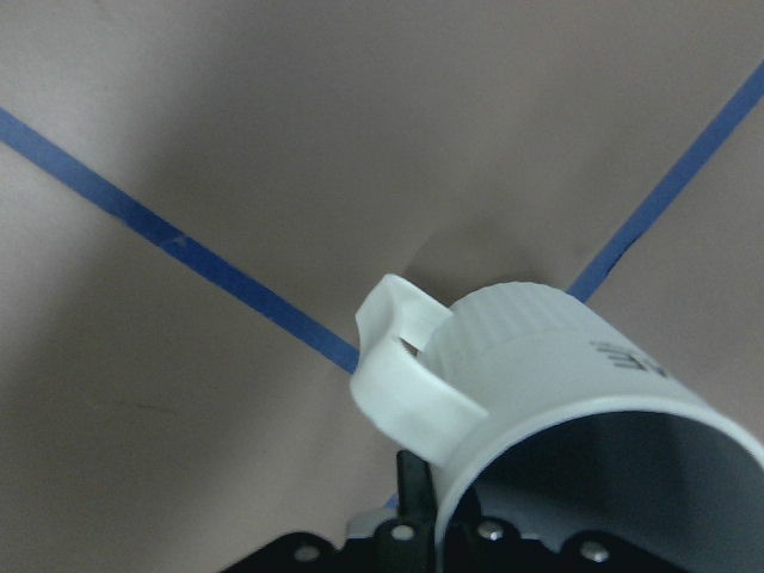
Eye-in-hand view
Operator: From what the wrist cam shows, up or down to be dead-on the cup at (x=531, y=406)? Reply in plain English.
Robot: In my own camera frame, to point at the cup at (x=531, y=406) I have to go up.
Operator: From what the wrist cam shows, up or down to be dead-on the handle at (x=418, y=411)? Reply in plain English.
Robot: In my own camera frame, to point at the handle at (x=418, y=411) I have to go up.
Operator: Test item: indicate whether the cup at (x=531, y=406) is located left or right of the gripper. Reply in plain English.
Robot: The cup at (x=531, y=406) lies to the gripper's right.
